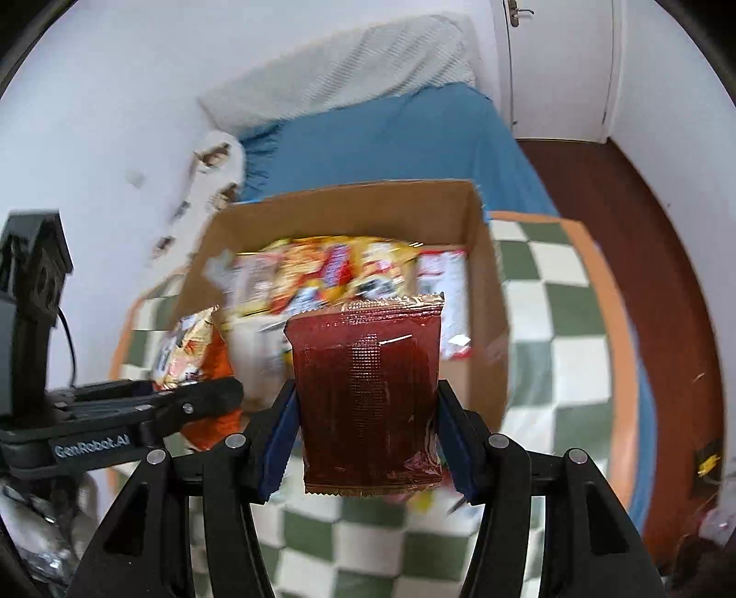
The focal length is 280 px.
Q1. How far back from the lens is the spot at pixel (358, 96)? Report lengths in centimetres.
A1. Its depth is about 115.3 centimetres.

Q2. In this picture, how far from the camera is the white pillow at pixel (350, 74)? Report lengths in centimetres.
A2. 104.6 centimetres, roughly.

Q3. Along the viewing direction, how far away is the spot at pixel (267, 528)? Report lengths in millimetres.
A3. Approximately 270 millimetres.

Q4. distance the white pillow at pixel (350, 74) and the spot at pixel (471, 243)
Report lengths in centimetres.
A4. Just about 135.0 centimetres.

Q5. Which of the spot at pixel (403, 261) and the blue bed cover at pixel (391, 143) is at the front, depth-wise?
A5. The nearer one is the spot at pixel (403, 261).

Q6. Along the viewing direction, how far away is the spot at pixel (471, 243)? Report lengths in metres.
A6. About 0.294 metres.

